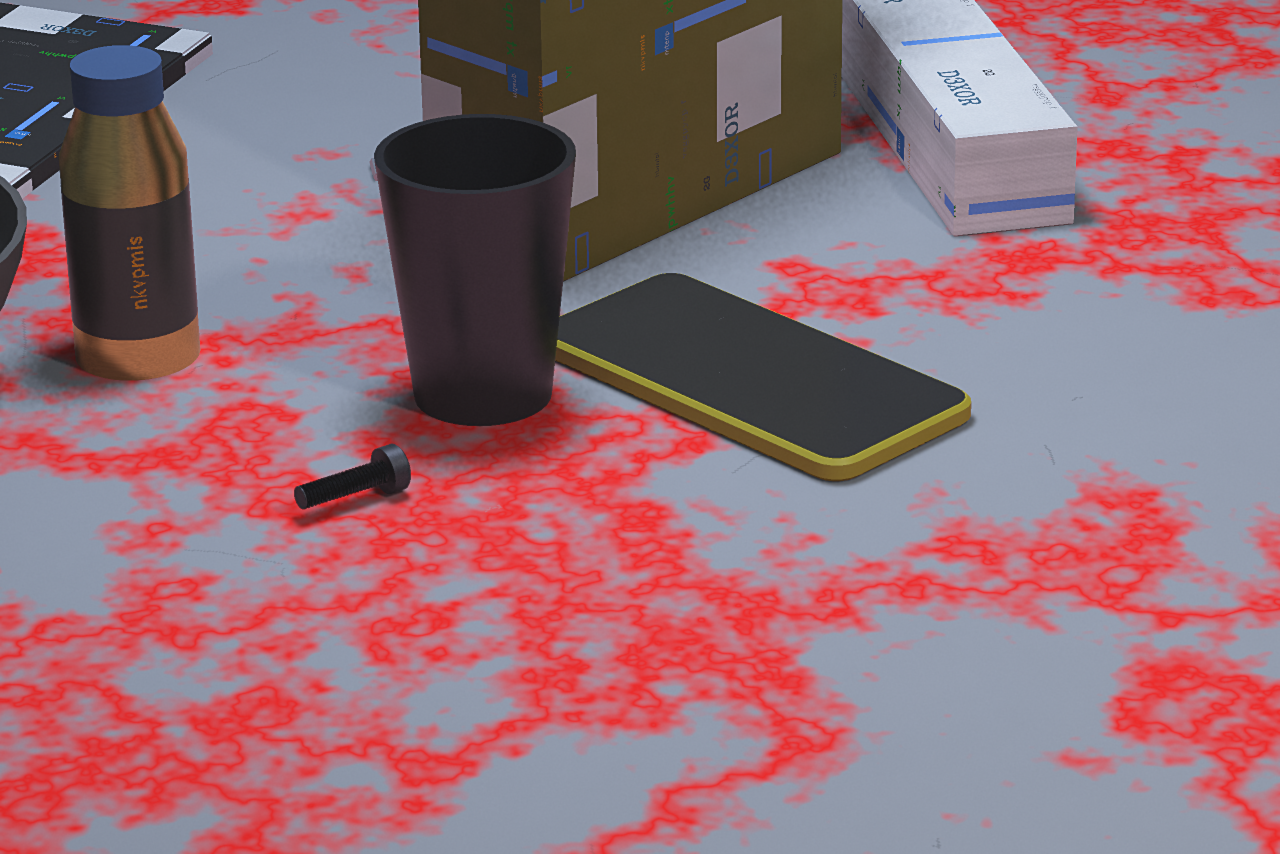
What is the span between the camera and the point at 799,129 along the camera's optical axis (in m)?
1.50

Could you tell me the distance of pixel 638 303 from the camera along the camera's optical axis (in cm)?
139.1

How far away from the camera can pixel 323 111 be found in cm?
156.8

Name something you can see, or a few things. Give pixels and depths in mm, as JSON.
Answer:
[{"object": "box", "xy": [962, 113], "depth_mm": 1457}, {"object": "cup", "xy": [478, 259], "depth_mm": 1293}]

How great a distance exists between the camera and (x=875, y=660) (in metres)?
1.19

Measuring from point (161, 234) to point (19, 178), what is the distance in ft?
0.56

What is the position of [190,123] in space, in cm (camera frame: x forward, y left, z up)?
(155.9, 17.3, 11.7)

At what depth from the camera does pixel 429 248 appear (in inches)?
50.98

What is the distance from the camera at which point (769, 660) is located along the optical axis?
3.909 ft

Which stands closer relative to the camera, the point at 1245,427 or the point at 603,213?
the point at 1245,427

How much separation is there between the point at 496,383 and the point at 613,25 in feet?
0.51

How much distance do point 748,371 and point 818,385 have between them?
0.03m

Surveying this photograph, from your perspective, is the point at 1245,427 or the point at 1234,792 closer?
the point at 1234,792

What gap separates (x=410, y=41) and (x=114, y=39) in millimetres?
119

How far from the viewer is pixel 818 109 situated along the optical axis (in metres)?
1.51

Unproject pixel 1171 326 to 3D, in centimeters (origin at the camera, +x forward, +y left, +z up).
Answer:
(138.9, -18.2, 3.4)

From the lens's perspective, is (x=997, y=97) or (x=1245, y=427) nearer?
(x=1245, y=427)

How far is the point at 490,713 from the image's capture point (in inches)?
45.93
